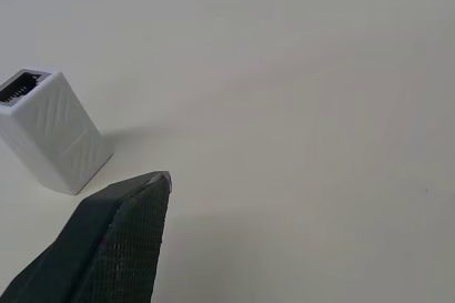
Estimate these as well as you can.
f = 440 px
> How long would the coupler be if I held it up to a ruler, in cm? A rough figure will do. Return JSON.
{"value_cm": 4}
> Depth reading at the coupler, in cm? A rough figure will do. Return JSON.
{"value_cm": 12}
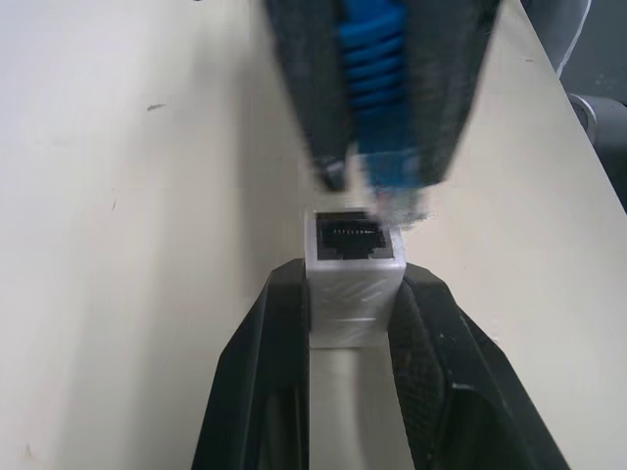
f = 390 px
> Depth reading at the small white plastic coupler, in cm? A rough figure will do. Return JSON.
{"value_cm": 8}
